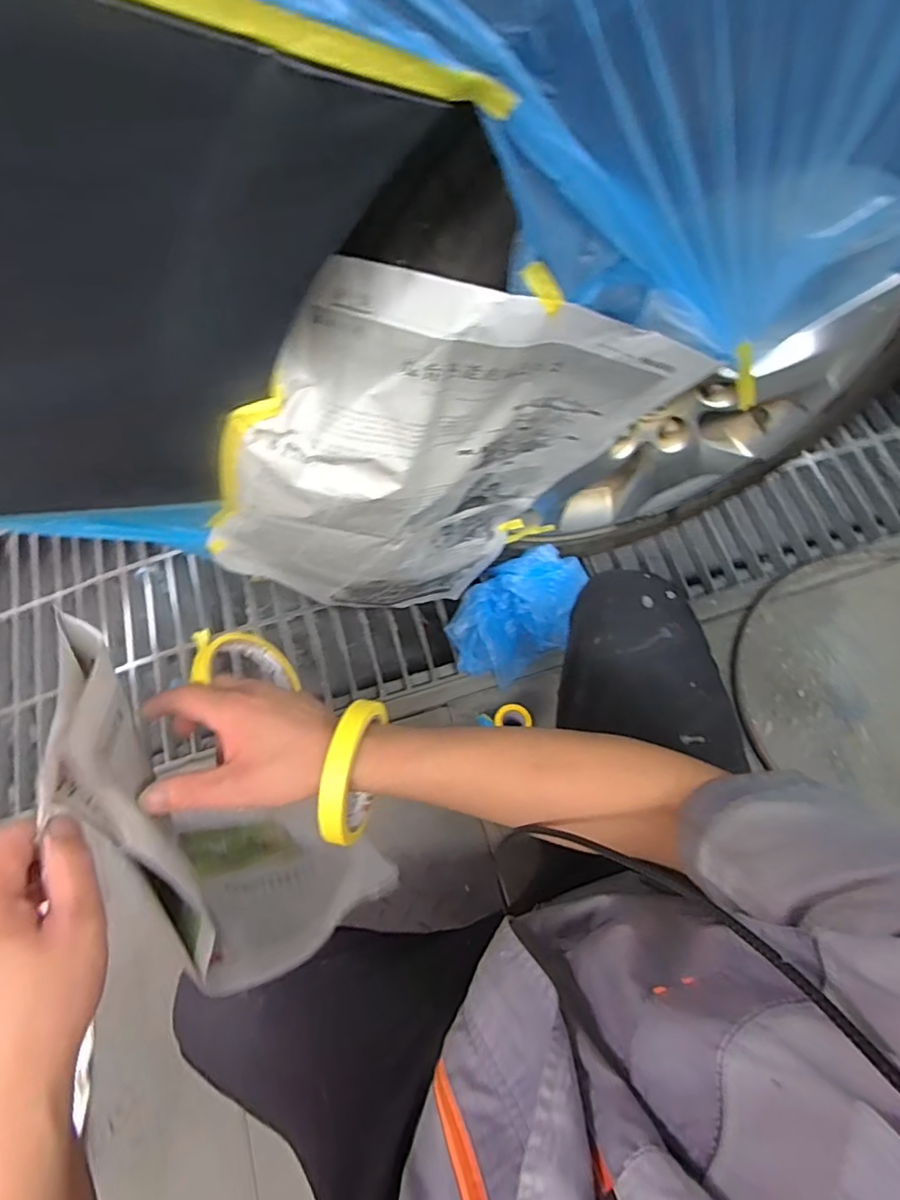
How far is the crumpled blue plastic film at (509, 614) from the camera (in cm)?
80.7
